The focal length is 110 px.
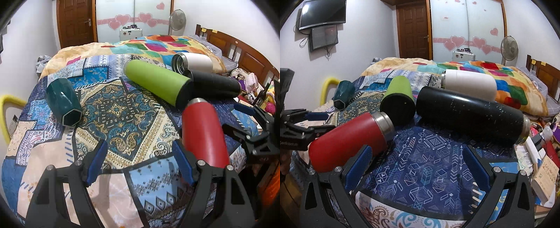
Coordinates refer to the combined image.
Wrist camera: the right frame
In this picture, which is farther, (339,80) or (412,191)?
(339,80)

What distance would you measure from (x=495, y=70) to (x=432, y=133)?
36.32 inches

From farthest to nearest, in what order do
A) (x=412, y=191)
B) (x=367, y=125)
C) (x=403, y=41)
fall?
(x=403, y=41), (x=367, y=125), (x=412, y=191)

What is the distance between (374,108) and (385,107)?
4.19 inches

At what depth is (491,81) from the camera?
0.200 meters

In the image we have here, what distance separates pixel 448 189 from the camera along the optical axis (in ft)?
0.335

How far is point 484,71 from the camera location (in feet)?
2.202

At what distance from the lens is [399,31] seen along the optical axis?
84.11 inches

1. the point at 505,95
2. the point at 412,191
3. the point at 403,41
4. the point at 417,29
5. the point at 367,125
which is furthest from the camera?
the point at 403,41

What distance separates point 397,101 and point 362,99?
20.1 cm

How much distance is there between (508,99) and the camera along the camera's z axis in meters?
0.455

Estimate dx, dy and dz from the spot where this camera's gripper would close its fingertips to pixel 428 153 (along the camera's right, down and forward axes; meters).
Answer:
(0.015, 0.017, 0.020)

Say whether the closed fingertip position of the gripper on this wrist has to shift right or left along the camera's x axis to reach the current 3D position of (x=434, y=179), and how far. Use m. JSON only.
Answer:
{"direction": "right", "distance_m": 0.020}

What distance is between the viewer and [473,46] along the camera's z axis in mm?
1494

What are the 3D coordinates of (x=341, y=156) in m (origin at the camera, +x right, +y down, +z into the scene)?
(-0.087, 0.046, 0.095)

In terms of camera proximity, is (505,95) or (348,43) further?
(348,43)

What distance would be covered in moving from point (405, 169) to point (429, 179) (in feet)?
0.112

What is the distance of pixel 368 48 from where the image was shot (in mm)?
1493

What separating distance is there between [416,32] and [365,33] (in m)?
1.321

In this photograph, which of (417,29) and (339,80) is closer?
(339,80)

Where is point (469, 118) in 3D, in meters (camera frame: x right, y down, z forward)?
(0.079, 0.003, 0.148)

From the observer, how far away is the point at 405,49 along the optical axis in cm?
243.0

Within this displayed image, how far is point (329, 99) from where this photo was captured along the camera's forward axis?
1020 mm

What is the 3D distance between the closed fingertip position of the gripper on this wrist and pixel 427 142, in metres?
0.041

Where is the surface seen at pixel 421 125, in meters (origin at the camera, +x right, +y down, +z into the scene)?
(0.008, 0.016, 0.202)

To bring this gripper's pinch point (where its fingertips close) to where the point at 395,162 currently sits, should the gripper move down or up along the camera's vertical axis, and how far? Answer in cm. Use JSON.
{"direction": "down", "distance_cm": 2.7}

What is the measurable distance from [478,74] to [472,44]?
1965mm
